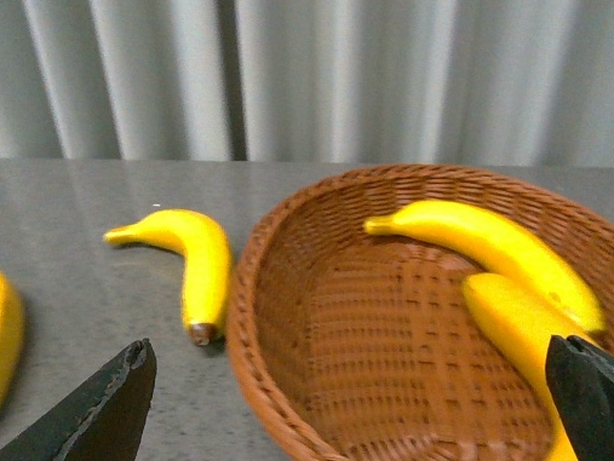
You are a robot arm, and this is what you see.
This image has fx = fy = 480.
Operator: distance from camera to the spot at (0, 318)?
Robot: Around 30cm.
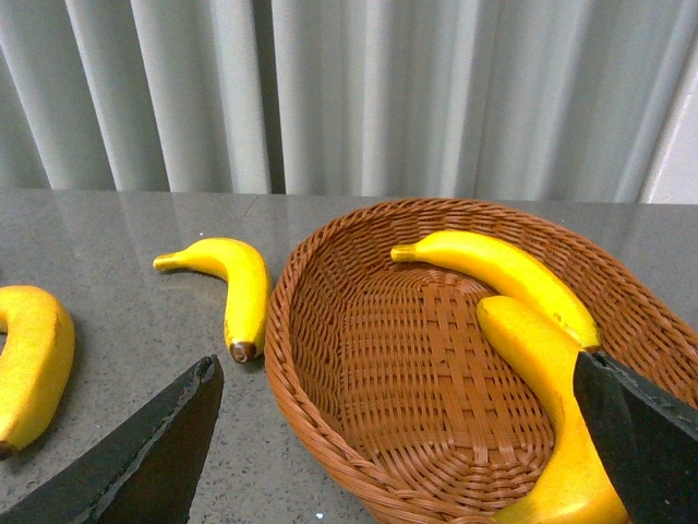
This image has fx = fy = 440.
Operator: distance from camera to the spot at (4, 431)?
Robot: Around 24cm.
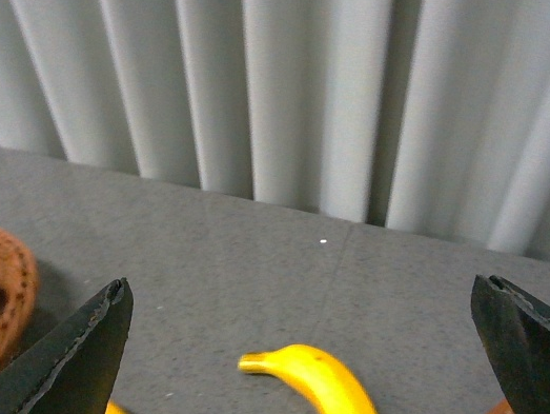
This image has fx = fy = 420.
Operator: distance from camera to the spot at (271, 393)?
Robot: Around 35cm.
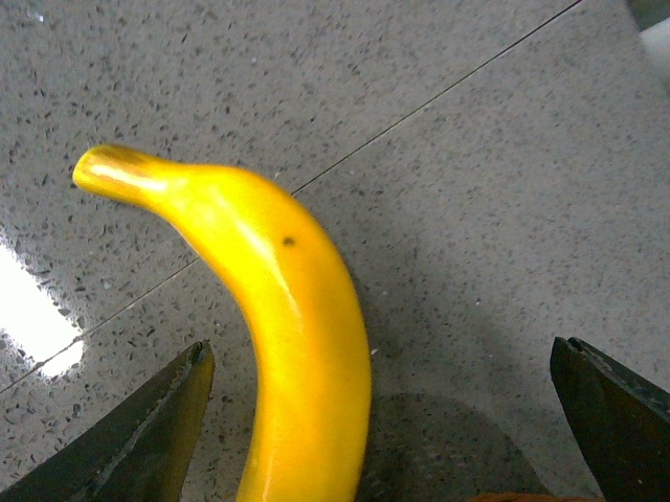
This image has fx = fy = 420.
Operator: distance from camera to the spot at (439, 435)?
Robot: Around 18cm.
